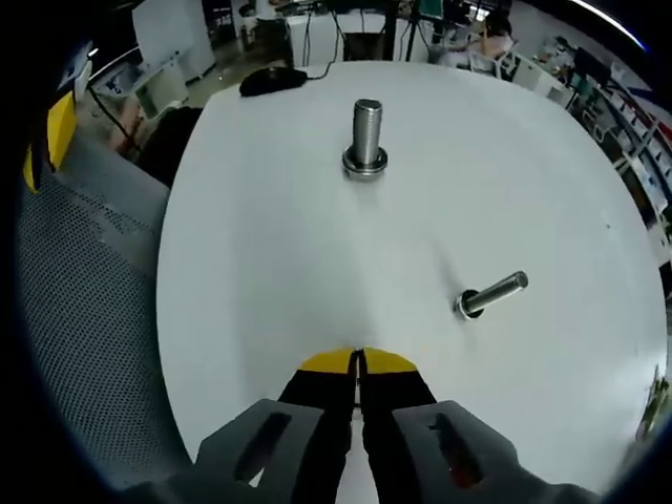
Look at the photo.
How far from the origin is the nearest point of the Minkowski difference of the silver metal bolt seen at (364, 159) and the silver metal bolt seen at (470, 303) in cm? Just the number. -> 10.5
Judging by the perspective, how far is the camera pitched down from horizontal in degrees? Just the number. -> 65
